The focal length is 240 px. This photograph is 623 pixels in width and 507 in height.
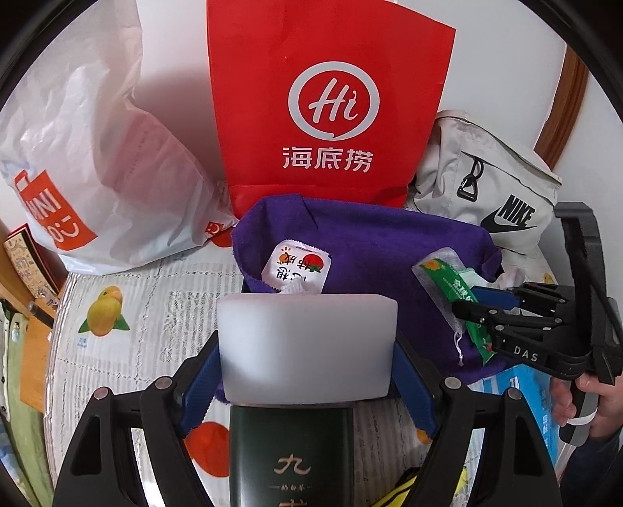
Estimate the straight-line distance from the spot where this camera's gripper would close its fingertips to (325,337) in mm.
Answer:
32

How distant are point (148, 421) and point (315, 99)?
245 millimetres

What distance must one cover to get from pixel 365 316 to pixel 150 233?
216 millimetres

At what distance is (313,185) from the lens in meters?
0.27

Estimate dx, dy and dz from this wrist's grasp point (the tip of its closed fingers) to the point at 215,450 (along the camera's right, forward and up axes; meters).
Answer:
(-0.079, 0.021, -0.119)

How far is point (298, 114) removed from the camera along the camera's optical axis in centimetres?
18.9

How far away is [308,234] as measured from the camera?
0.28 meters

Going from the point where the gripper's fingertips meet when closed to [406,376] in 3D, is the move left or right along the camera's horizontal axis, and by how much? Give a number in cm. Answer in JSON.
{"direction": "right", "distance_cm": 4.1}

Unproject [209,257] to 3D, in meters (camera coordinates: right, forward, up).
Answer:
(-0.114, 0.261, 0.016)

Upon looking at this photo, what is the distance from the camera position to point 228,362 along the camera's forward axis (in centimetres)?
9.8

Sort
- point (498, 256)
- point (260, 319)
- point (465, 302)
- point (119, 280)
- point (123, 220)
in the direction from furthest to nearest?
point (498, 256)
point (119, 280)
point (465, 302)
point (123, 220)
point (260, 319)

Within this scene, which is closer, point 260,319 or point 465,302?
point 260,319

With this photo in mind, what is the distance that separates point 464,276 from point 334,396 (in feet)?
0.79

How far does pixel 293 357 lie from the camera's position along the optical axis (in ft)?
0.33

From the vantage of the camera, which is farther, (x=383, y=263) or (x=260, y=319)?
(x=383, y=263)

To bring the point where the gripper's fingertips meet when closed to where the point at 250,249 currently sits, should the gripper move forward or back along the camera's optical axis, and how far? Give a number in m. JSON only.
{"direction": "forward", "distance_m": 0.094}

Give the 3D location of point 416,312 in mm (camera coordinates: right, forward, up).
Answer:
(119, 238, -45)

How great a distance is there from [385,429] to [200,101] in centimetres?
43.2

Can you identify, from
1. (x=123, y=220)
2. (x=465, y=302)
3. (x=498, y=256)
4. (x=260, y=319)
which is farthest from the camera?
(x=498, y=256)

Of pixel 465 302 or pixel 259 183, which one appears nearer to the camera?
pixel 465 302

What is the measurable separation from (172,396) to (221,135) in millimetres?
231

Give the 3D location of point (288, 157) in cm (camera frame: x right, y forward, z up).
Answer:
(-2.0, 23.2, 11.9)

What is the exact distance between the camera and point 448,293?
207mm

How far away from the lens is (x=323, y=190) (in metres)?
0.27

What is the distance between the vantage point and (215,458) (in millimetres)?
147

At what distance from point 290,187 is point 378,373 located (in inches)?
8.89

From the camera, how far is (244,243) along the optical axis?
220mm
